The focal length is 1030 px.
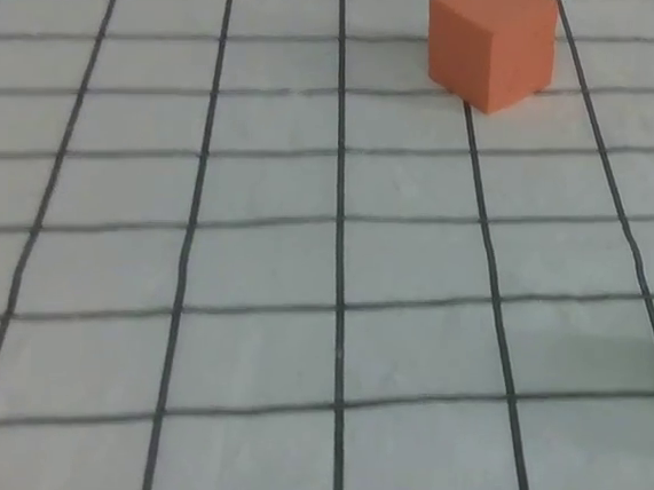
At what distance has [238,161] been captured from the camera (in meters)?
0.375

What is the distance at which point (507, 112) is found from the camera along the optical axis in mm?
393

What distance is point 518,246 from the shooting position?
13.17 inches

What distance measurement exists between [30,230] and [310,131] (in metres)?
0.103

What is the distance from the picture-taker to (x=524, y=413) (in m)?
0.281

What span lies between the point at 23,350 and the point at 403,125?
15.8cm

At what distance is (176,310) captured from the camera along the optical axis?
1.045ft

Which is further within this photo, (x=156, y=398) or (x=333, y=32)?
(x=333, y=32)

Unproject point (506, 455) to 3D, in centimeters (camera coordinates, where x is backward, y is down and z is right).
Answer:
(-27.0, 5.6, 4.7)

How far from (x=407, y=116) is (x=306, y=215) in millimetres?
69

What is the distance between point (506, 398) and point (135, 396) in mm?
102

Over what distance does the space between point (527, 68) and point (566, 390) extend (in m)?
0.150

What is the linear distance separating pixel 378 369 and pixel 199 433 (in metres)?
0.052

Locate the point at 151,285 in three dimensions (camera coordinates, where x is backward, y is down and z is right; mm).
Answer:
(-328, 13, -53)

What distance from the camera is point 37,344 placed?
0.311 m

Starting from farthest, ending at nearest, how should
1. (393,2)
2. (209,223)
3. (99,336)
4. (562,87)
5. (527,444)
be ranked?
(393,2) > (562,87) > (209,223) > (99,336) > (527,444)

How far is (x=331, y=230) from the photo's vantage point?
1.130 feet

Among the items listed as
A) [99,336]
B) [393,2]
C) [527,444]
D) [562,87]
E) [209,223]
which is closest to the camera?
[527,444]

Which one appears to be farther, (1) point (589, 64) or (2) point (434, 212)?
(1) point (589, 64)

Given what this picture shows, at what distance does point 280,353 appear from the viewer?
0.303 m

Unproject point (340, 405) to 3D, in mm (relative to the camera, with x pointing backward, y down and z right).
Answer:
(-287, 45, 4)

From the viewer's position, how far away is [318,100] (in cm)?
40.4
